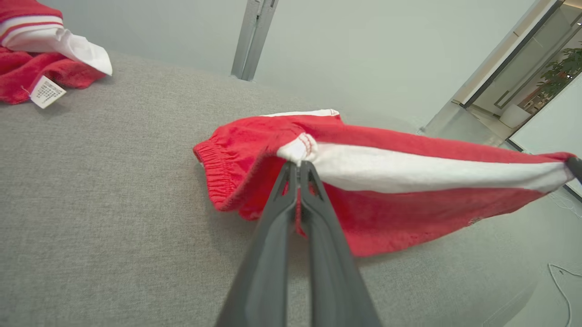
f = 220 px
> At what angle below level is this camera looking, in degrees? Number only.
41
